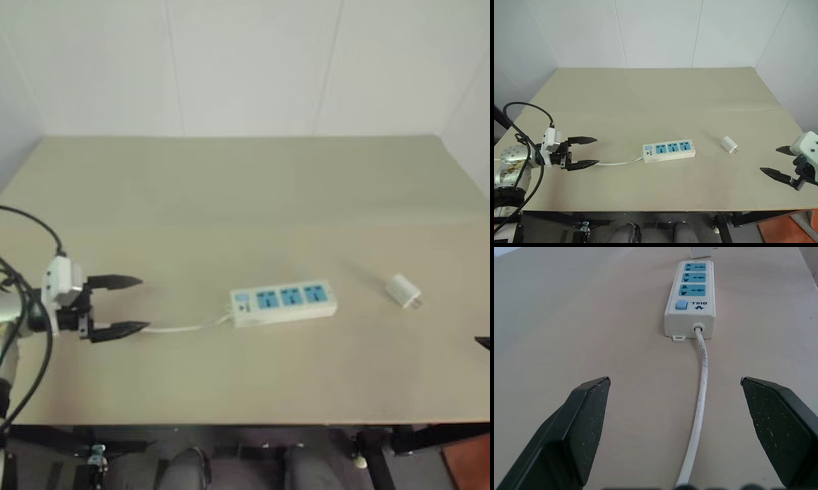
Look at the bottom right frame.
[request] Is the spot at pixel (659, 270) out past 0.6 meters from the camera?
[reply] No
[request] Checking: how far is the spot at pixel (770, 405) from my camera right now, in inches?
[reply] 3.0 inches
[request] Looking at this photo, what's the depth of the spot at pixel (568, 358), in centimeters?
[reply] 23.5 centimeters
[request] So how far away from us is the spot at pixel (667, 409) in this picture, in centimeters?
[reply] 17.2 centimeters
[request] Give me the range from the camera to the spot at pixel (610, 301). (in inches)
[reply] 12.6 inches
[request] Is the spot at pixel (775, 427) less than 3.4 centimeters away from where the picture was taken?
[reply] No
